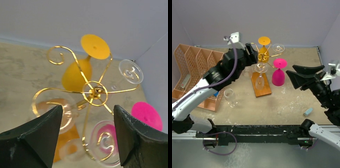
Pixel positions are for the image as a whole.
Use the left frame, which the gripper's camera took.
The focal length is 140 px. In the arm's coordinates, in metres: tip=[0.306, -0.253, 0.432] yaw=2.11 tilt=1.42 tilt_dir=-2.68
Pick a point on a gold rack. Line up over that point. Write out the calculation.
Gold rack: pixel (94, 92)
Going straight down, the gripper lands at: (68, 125)
Error right in the image ≈ 0.051 m
Error up in the image ≈ 0.077 m
Image right, in the arm's axes = (cos(yaw), sin(yaw)) = (cos(2.11), sin(2.11)) = (-0.513, 0.858)
Image up, in the arm's axes = (-sin(yaw), cos(yaw)) = (-0.858, -0.513)
Move = error right × image right + error up × image up = 0.051 × (-0.513, 0.858) + 0.077 × (-0.858, -0.513) = (-0.092, 0.004) m
Goal = tip + move = (0.306, -0.253) + (-0.092, 0.004) = (0.214, -0.249) m
Length of the move = √((-0.092)² + 0.004²) = 0.092 m
Lined up before moving (within 0.02 m)? 0.092 ≥ 0.02, so no
